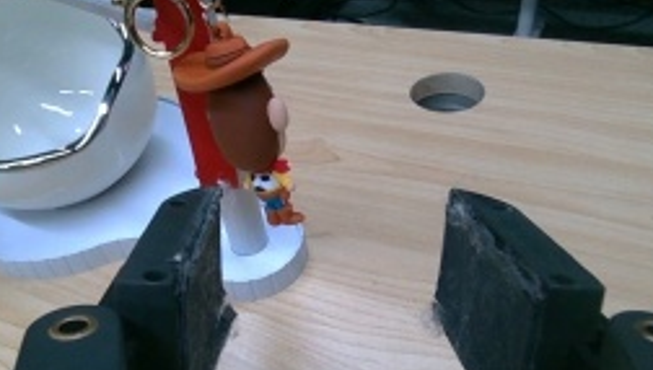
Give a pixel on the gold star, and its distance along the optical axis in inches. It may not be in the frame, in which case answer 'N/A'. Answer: N/A
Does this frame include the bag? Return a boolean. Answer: False
